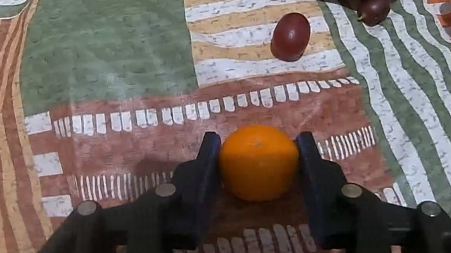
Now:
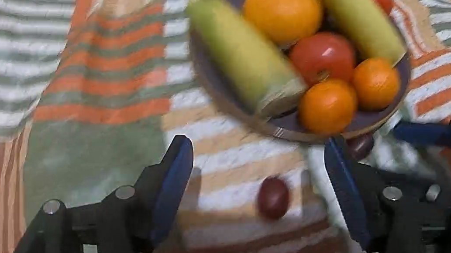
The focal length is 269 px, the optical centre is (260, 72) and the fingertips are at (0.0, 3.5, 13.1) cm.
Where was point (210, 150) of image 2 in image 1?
out of view
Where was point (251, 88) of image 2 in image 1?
out of view
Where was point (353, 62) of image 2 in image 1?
out of view
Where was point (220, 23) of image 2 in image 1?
out of view
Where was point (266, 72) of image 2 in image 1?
out of view
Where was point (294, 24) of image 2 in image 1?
out of view
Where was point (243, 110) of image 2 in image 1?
out of view
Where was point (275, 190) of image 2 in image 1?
[293, 25]
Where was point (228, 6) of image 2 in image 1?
out of view
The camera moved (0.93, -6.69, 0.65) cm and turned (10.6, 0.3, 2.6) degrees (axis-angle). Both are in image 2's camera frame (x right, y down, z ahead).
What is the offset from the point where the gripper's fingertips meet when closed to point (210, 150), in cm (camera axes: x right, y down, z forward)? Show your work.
In image 1: out of view, so can't triangulate
Depth by eye ≈ 16.5 cm
Right of the camera ≈ -3.2 cm
Down from the camera ≈ 5.0 cm
Offset = (right, down, depth) - fingertips = (-3.2, 5.0, 16.5) - (0.0, 3.5, 13.1) = (-3.2, 1.5, 3.4) cm
Is that point where the fingertips would close? no
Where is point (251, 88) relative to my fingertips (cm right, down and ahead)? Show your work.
In image 1: out of view, so can't triangulate
Depth by eye ≈ 15.8 cm
Right of the camera = (x - centre x) * depth / focal length = (251 - 260) * 15.8 / 269 = -0.5 cm
Down from the camera = (y - centre y) * depth / focal length = (88 - 72) * 15.8 / 269 = 0.9 cm
Offset = (right, down, depth) - fingertips = (-0.5, 0.9, 15.8) - (0.0, 3.5, 13.1) = (-0.5, -2.6, 2.7) cm
Is that point where the fingertips would close? no
